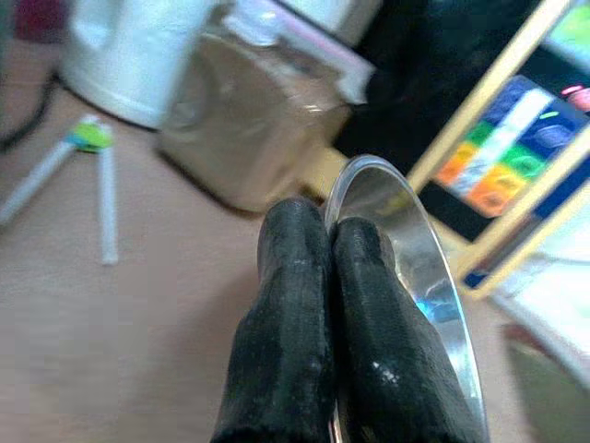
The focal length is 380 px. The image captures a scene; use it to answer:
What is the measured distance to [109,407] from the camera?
0.462 feet

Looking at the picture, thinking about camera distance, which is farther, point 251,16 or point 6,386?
point 251,16

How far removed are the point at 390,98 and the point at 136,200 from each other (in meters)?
0.224

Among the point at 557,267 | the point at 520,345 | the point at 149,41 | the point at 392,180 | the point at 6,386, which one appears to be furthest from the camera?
the point at 557,267

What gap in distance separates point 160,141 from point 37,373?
0.687ft

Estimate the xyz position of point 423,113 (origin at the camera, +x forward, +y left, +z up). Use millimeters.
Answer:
(317, -109, 94)

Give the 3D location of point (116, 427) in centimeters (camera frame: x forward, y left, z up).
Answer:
(13.7, 6.7, -7.5)

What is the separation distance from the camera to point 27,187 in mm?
203

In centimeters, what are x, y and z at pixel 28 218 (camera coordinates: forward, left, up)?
(19.0, 13.8, 0.3)

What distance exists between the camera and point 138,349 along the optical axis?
0.543ft

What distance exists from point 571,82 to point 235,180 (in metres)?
0.264

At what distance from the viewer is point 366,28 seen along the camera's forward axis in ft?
1.038

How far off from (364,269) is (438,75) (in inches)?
11.26

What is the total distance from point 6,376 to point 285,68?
0.711 feet

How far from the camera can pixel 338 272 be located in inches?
3.08

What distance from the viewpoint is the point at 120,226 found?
218mm

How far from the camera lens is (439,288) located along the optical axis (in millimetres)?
216

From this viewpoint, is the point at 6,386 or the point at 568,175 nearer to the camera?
the point at 6,386

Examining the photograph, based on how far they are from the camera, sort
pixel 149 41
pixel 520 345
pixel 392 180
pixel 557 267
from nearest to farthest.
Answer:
1. pixel 392 180
2. pixel 149 41
3. pixel 520 345
4. pixel 557 267

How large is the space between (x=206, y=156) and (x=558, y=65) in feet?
0.898

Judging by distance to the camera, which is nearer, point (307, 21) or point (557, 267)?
point (307, 21)

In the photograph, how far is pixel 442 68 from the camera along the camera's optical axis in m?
0.302

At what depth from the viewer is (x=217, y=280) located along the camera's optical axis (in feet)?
0.742
